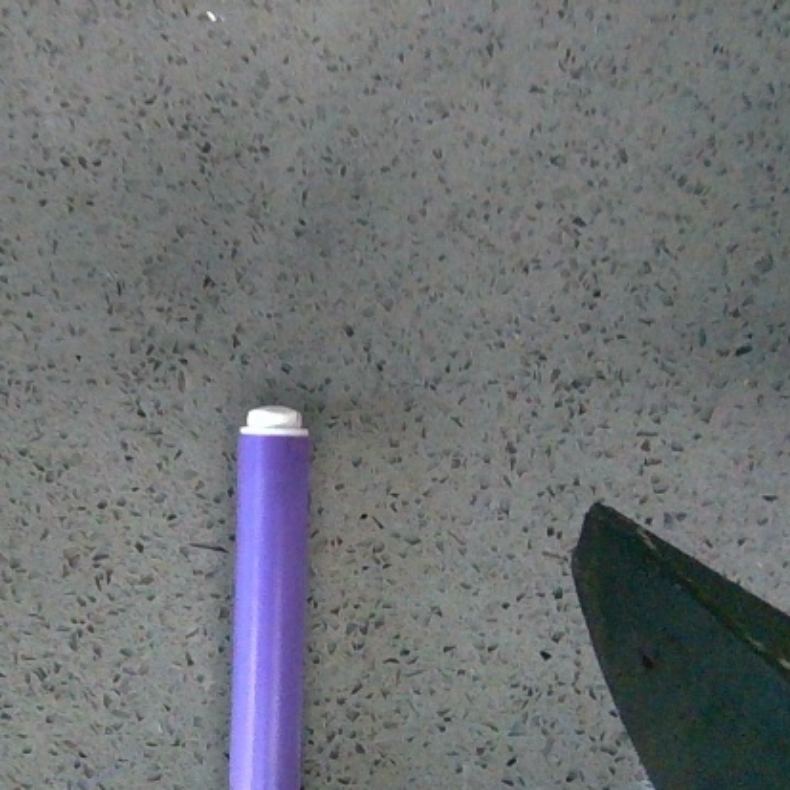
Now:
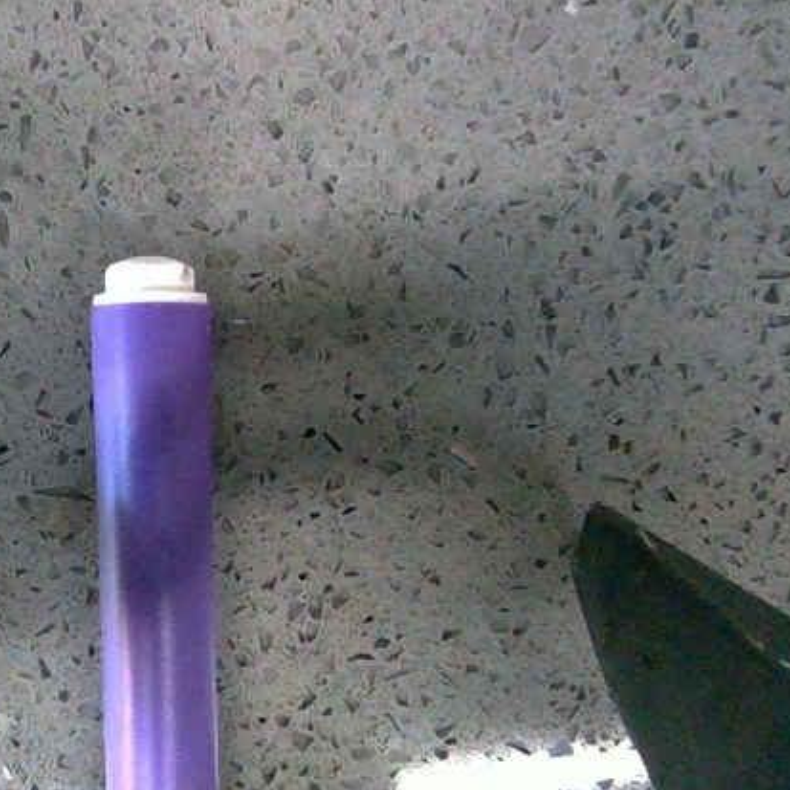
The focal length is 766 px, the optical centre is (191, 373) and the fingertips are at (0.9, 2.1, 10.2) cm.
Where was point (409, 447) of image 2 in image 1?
[425, 528]
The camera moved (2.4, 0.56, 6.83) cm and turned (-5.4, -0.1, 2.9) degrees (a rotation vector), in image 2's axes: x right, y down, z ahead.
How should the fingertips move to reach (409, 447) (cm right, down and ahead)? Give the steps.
Same point in image 1: (425, 528)
Lens distortion: small
With the camera's turn undone = (425, 528) rotated by (5.4, 0.1, -2.9) degrees = (429, 442)
Disparity in x = 429 - 409 = 20 px
Pixels from centre = 429 - 191 = 238 px
Depth = (focal length * move right - pixels from centre * move ahead) / disparity = (766 * 2.4 - 238 * 6.83) / 20 = (1838.4 - 1625.54) / 20 = 212.86 / 20 = 10.6 cm
Right of the camera = (x - centre x) * depth / focal length = (409 - 191) * 10.6 / 766 = 3.0 cm
Down from the camera = (y - centre y) * depth / focal length = (447 - 373) * 10.6 / 766 = 1.0 cm
From the fingertips = (right, down, depth) - fingertips = (3.0, 1.0, 10.6) - (0.9, 2.1, 10.2) = (2.1, -1.1, 0.4) cm
Would closing now pinch that exact spot? maybe
